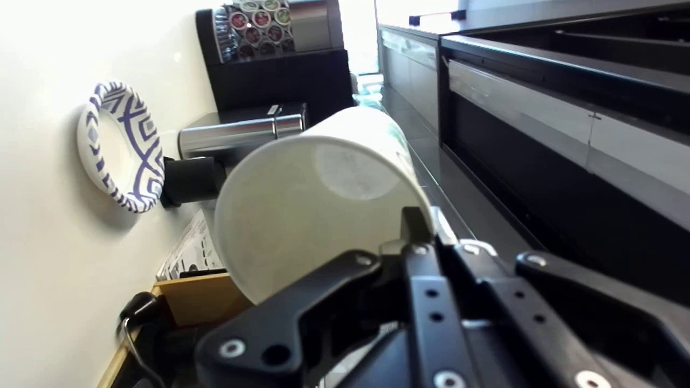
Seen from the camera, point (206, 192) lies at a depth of 55.7 centimeters.
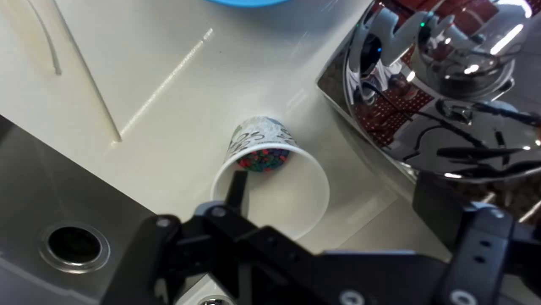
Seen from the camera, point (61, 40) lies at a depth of 27.5 centimeters.
